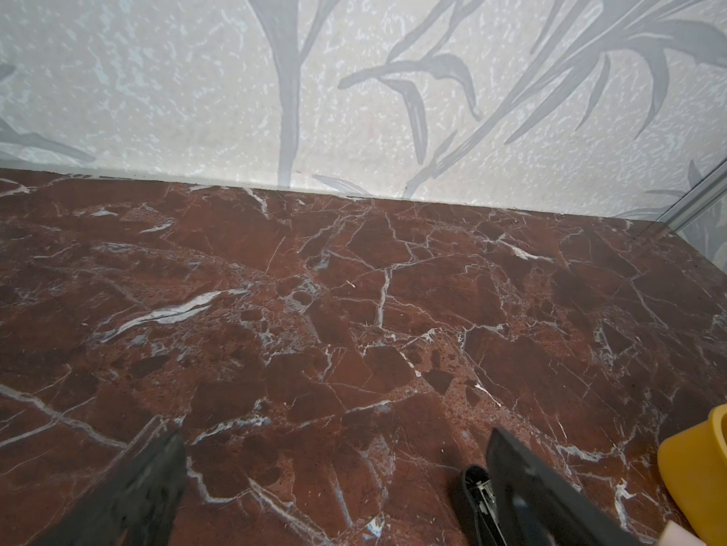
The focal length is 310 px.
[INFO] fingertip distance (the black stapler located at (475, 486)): 18.0 cm
